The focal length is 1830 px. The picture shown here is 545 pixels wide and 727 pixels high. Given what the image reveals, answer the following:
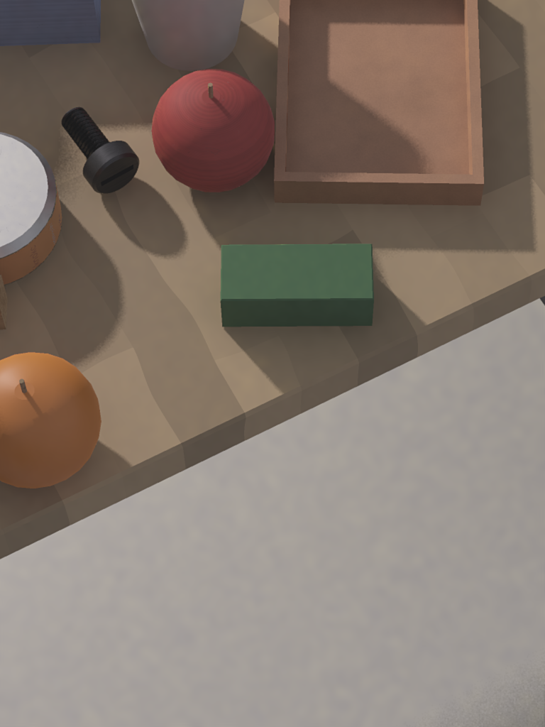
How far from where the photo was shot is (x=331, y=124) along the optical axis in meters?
1.036

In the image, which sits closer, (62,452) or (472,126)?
(62,452)

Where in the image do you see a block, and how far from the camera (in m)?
[296, 285], 0.956 m

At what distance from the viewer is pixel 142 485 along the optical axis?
958mm

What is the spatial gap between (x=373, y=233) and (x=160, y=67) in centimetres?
16.6

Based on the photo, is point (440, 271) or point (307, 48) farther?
point (307, 48)

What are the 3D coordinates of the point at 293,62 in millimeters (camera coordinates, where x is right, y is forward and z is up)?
(12, 1057, 173)

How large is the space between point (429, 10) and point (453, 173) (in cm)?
11.6

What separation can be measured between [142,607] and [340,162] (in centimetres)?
78.3

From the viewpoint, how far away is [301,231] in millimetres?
1005

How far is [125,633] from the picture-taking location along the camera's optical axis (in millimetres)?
1699

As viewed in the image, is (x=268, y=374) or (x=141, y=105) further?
(x=141, y=105)

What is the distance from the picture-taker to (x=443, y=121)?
103.6 cm

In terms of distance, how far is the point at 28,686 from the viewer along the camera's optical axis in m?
1.675

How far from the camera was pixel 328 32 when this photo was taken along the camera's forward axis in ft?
3.501

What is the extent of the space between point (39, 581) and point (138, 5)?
2.717ft

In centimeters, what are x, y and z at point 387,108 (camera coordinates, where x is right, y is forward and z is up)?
(6.5, 104.0, 14.4)

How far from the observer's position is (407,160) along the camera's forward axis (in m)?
1.023
